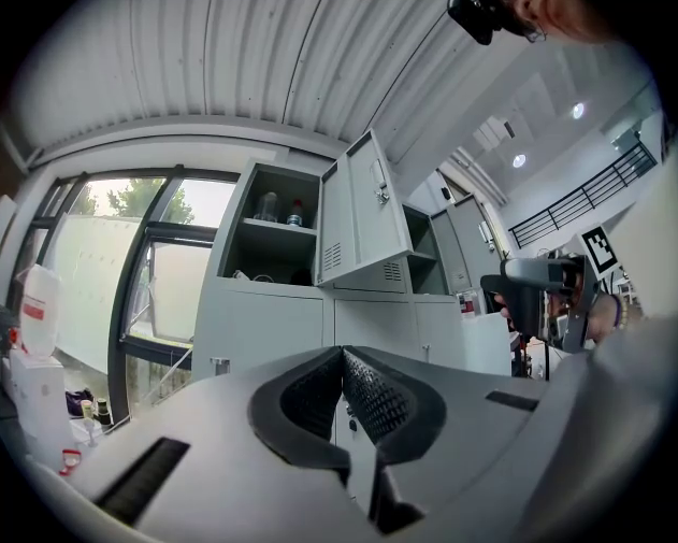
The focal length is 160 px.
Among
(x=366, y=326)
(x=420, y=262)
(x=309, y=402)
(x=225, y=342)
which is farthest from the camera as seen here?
(x=420, y=262)

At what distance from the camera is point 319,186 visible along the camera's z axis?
59.9 centimetres

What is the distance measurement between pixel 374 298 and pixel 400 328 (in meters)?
0.127

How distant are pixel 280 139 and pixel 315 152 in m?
0.322

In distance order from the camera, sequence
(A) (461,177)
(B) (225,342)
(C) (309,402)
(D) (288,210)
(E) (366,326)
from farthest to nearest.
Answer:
(A) (461,177)
(D) (288,210)
(E) (366,326)
(B) (225,342)
(C) (309,402)

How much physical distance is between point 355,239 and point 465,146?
504.7cm

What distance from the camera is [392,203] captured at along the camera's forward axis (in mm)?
280

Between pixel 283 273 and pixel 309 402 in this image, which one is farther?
pixel 283 273

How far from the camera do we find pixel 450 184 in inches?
139.08

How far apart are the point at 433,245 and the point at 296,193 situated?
71.9 cm

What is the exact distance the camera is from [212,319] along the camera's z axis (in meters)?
0.294

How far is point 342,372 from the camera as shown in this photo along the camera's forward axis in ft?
0.330

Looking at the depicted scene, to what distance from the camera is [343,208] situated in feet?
1.357

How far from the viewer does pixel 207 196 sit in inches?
45.29

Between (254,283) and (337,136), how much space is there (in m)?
1.607

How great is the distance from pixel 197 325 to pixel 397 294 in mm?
546

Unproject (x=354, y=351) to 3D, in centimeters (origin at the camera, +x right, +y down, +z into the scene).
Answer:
(1.0, 5.3, 10.1)

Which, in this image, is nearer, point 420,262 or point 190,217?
point 420,262

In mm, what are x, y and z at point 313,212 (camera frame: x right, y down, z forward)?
(-118, -271, 714)

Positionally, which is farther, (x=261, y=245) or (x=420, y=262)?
(x=420, y=262)

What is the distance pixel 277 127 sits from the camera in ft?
3.522

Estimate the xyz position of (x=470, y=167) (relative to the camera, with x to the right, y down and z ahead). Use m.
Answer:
(3.666, -2.899, 3.319)

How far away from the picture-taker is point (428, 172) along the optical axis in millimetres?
1358
